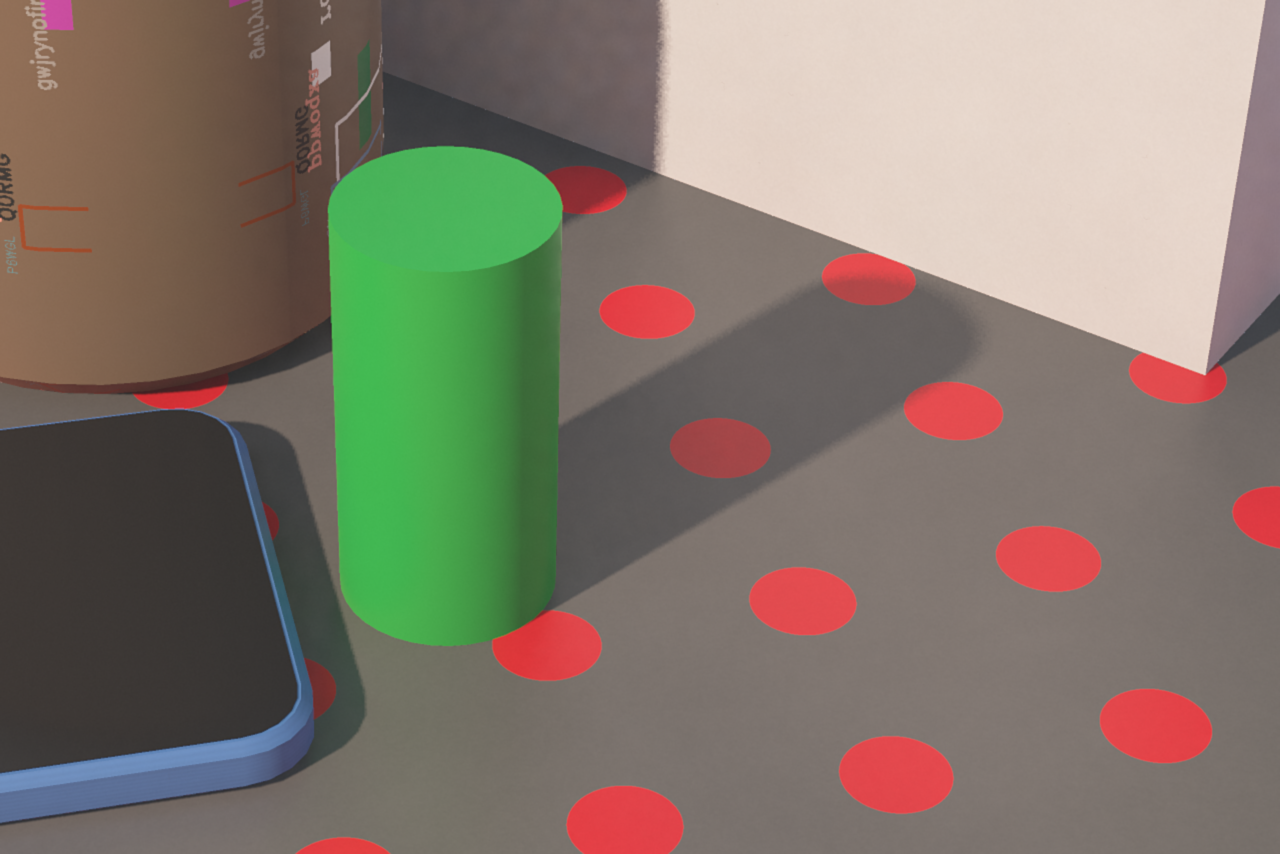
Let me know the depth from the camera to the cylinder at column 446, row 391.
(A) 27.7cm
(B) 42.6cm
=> (B)
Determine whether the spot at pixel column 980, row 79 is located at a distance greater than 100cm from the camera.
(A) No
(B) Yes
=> (A)
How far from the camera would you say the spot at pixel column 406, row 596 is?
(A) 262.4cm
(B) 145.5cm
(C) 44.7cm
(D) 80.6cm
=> (C)
